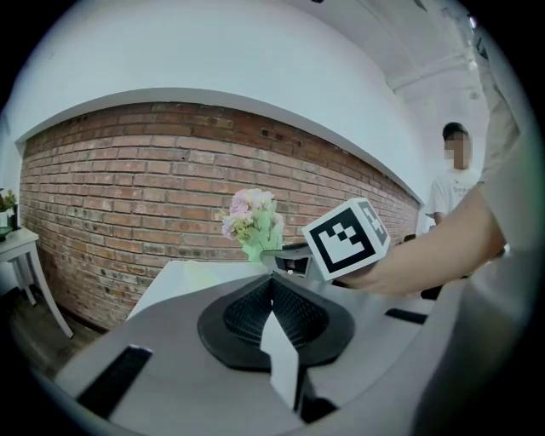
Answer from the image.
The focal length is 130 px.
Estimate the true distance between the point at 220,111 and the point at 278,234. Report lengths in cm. 61.4
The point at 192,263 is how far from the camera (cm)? 48.3
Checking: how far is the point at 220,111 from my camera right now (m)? 0.468
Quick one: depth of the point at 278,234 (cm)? 23.8
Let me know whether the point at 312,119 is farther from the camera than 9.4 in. yes
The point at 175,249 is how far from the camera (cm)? 47.3
